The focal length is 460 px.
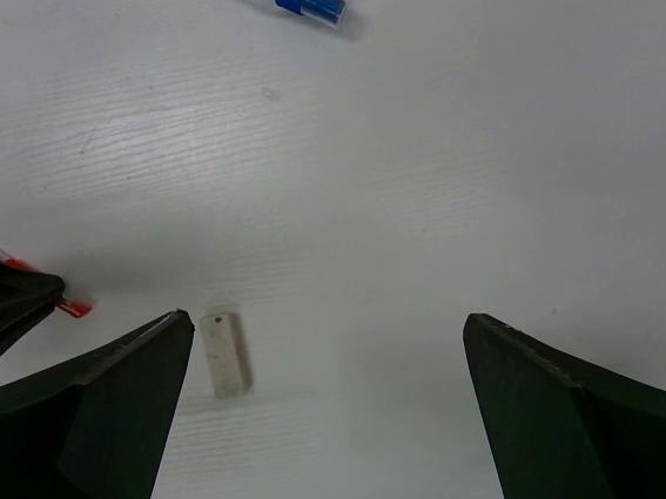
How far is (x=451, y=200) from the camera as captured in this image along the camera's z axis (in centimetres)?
28.1

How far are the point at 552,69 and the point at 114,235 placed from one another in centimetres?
29.0

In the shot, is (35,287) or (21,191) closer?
(35,287)

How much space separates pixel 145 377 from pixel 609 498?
0.327 ft

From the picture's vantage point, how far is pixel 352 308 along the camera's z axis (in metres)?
0.289

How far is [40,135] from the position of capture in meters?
0.301

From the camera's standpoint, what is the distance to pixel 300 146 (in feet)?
0.941

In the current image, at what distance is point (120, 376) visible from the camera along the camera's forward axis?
0.332 ft

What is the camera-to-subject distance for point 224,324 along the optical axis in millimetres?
287

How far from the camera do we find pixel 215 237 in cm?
29.5

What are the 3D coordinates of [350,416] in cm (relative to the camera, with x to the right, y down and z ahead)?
(1.1, 10.6, 29.3)

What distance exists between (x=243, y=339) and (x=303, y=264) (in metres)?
0.063

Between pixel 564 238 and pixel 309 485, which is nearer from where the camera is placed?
pixel 564 238

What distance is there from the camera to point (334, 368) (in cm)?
29.3

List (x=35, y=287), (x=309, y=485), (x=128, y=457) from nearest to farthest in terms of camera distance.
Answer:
(x=128, y=457) < (x=35, y=287) < (x=309, y=485)

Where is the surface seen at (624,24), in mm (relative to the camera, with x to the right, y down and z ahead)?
(167, -129, 268)

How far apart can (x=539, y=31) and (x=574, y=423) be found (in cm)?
26.0

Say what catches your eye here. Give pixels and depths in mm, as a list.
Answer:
- small beige eraser block [224,351]: 288 mm
